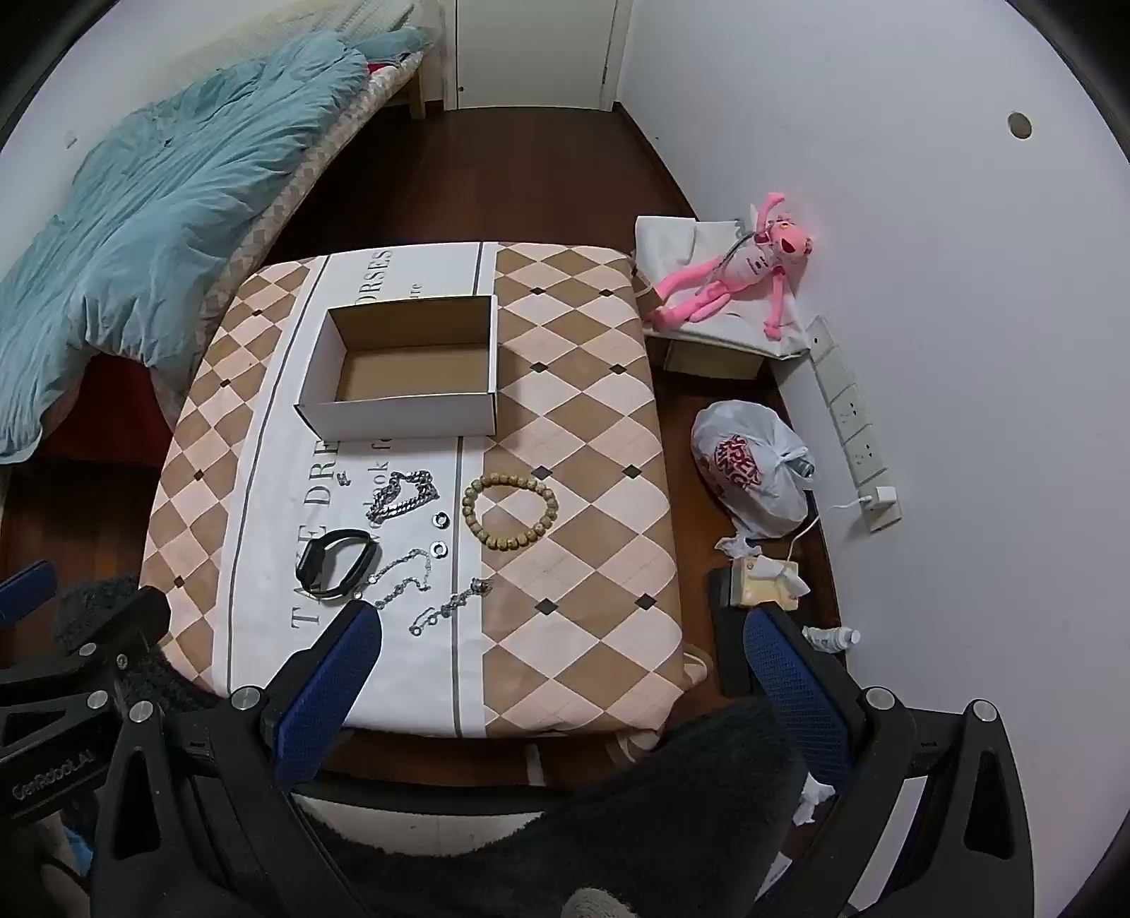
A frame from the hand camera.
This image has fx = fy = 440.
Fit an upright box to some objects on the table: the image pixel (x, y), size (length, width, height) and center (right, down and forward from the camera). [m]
1. black fitness band: [308, 568]; [0.074, 0.050, 0.029]; [-0.194, 0.086, 0.324] m
2. open cardboard box: [414, 367]; [0.185, 0.137, 0.068]; [-0.158, -0.089, 0.392] m

